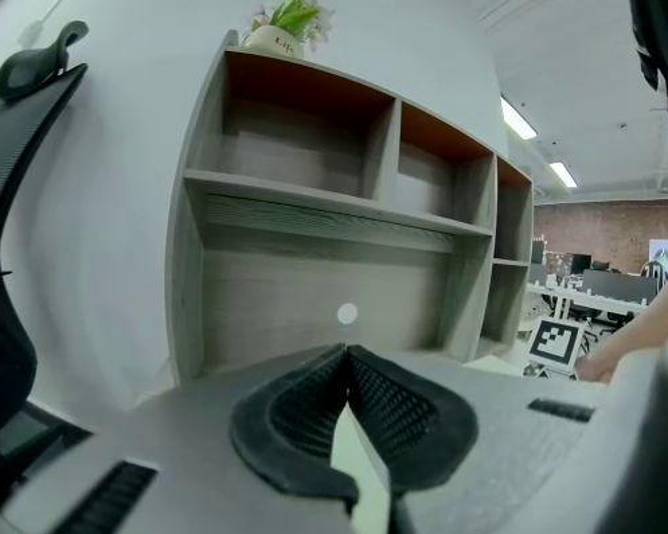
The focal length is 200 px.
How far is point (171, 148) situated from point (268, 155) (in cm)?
20.1

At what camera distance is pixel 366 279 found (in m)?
0.464

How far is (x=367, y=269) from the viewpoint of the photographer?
0.460 m

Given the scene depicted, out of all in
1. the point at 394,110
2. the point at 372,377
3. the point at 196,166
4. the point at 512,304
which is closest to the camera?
the point at 372,377

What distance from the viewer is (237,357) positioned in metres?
0.402

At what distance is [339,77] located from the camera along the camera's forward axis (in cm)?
25.2

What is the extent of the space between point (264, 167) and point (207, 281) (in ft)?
0.818

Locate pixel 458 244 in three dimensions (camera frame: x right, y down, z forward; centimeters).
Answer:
(34.9, -6.0, 50.6)

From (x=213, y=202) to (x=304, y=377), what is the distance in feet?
1.209

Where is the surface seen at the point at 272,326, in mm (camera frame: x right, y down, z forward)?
(-130, 125, 415)

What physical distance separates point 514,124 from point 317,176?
291.2 cm

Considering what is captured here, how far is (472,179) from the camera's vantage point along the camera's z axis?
0.455 meters

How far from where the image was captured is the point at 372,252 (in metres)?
0.457

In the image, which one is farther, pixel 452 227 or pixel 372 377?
pixel 452 227

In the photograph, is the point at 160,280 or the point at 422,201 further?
the point at 422,201

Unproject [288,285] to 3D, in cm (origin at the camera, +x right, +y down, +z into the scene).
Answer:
(-9.4, 3.9, 41.3)

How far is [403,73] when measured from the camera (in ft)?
1.375

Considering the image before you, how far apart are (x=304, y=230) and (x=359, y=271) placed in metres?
0.154

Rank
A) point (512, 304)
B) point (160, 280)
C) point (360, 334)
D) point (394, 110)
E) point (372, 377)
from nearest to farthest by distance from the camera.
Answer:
point (372, 377) → point (394, 110) → point (160, 280) → point (360, 334) → point (512, 304)

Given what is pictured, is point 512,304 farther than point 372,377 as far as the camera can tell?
Yes

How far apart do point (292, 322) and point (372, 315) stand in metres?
0.192

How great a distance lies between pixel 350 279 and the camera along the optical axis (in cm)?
45.2

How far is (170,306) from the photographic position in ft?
0.771
